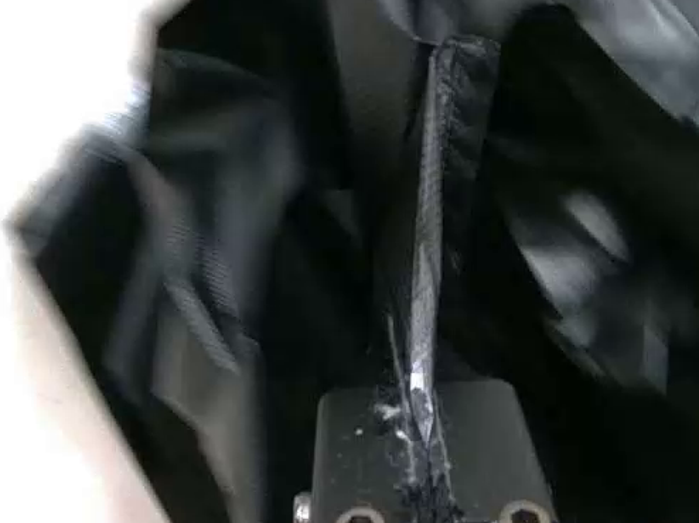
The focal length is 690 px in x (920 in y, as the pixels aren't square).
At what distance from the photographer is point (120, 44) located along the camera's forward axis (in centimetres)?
31.2

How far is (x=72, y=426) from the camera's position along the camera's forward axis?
304 mm

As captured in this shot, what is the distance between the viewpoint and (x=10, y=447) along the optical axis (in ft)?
0.960

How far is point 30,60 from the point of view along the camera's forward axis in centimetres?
29.6

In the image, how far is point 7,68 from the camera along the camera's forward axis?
0.293 meters

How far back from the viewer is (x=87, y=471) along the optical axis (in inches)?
12.06

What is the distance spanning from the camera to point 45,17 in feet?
0.980
